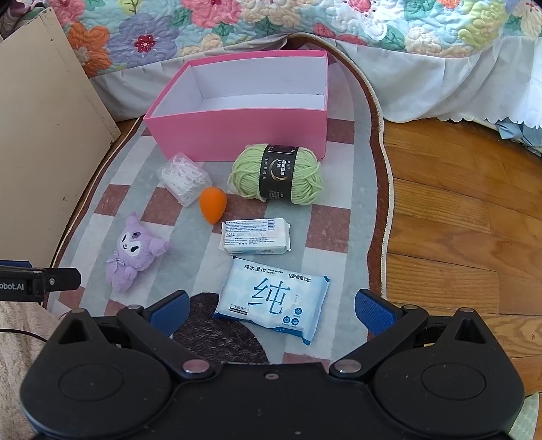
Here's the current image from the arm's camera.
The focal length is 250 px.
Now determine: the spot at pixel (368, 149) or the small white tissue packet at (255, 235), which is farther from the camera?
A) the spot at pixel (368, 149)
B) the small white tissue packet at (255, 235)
A
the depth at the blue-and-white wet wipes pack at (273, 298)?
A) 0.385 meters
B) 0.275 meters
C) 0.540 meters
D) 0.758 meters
B
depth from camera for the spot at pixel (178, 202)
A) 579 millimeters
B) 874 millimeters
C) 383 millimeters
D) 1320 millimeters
C
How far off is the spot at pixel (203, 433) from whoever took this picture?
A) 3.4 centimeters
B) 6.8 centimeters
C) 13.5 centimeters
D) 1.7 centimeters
A
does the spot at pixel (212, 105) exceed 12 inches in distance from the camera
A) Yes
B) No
A
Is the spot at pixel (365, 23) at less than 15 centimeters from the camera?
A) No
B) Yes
A
